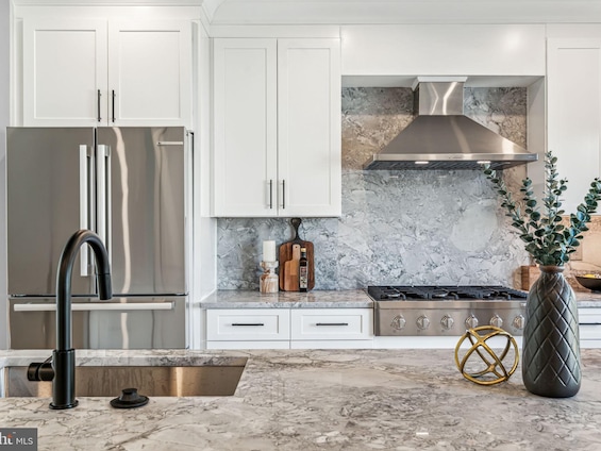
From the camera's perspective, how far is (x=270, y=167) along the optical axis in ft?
10.3

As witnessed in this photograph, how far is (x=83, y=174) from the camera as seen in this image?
2611 millimetres

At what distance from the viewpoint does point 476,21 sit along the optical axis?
3.13 m

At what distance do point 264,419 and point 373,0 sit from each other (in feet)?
8.75

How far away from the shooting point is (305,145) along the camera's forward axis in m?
3.15

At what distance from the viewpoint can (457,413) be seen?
3.58ft

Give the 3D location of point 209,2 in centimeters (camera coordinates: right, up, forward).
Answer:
(-49, 120, 291)

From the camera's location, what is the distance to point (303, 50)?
3142mm

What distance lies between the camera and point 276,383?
1302mm

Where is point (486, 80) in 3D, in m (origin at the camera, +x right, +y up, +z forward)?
(1.14, 0.89, 3.29)

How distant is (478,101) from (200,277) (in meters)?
2.09

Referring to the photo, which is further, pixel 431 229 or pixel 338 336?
pixel 431 229

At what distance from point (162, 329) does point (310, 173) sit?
3.95ft

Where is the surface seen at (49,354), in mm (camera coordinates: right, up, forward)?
(-738, -380, 1591)

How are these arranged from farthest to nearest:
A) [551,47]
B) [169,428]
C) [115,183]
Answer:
1. [551,47]
2. [115,183]
3. [169,428]

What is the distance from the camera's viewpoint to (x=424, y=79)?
10.5 ft

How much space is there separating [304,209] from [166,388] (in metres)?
1.74

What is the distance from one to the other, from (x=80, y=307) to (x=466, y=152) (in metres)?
2.22

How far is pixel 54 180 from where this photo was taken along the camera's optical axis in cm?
265

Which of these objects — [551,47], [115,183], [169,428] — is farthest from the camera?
[551,47]

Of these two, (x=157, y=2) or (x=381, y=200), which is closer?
(x=157, y=2)

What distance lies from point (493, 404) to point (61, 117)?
253cm

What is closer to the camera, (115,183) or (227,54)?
(115,183)
